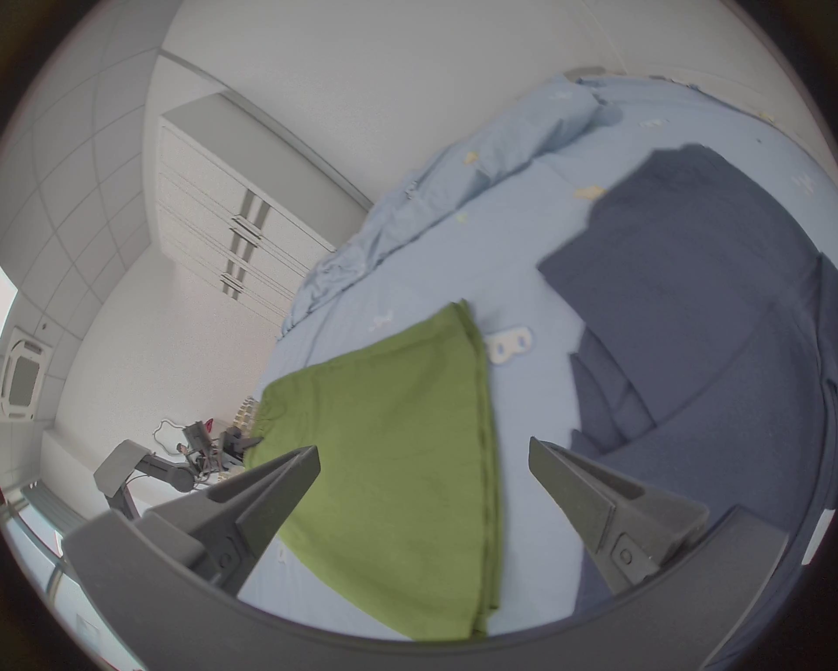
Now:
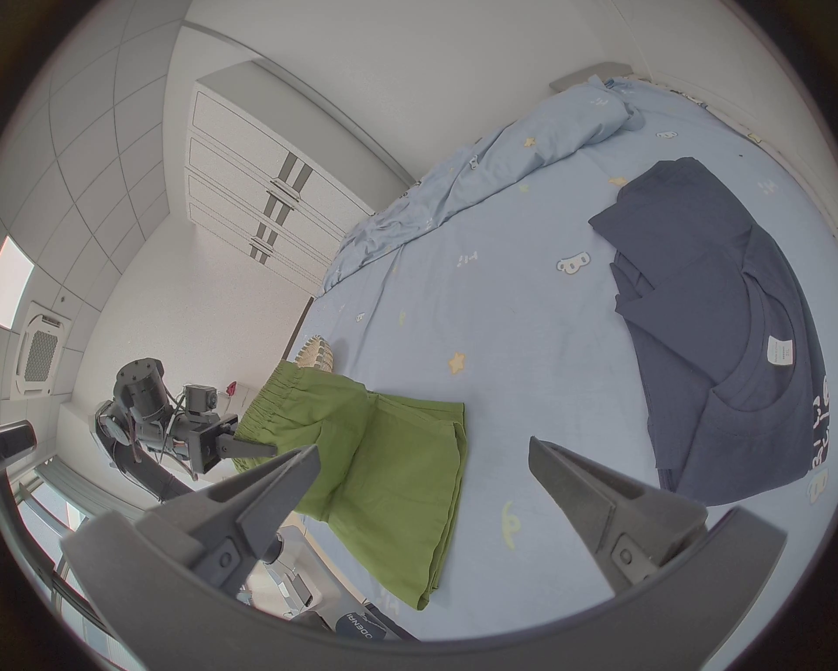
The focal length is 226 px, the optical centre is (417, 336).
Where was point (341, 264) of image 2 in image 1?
[294, 308]
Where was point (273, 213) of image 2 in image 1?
[239, 250]
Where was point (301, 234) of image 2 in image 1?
[267, 271]
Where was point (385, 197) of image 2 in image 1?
[348, 232]
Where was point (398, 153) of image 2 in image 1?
[362, 185]
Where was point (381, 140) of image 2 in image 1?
[344, 172]
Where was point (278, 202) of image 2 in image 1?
[242, 239]
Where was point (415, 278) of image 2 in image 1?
[337, 340]
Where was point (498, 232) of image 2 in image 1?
[420, 283]
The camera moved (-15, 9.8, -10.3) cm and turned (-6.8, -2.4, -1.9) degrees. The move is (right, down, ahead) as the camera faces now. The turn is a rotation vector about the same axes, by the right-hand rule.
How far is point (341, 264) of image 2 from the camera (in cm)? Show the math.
Same point in image 1: (294, 308)
Lens distortion: too large to triangulate
Depth by eye ~ 107.4 cm
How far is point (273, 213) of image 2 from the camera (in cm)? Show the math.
Same point in image 1: (239, 250)
Lens distortion: too large to triangulate
Depth by eye ~ 143.1 cm
